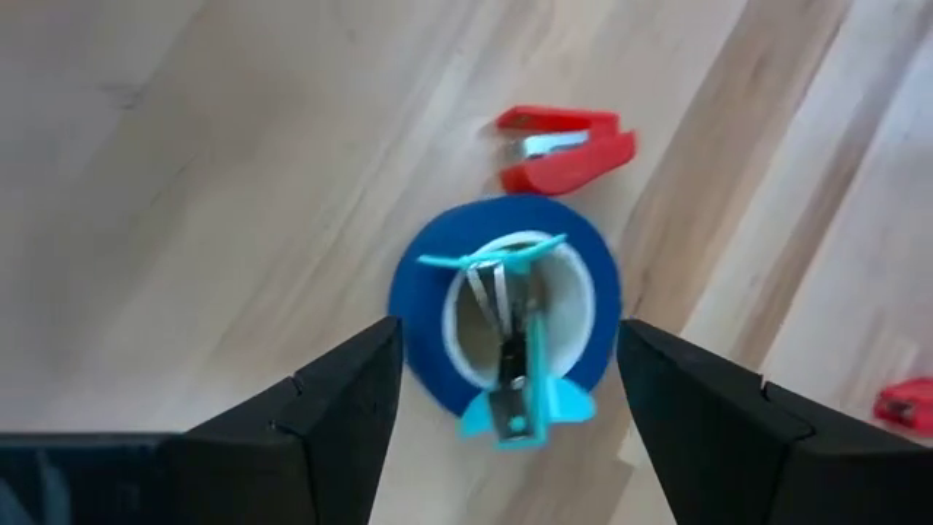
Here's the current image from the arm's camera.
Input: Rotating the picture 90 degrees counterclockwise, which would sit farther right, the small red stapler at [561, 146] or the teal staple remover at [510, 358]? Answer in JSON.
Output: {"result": "the teal staple remover"}
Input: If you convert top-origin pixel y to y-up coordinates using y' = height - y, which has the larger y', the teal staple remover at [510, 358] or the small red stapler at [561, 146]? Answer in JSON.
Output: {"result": "the small red stapler"}
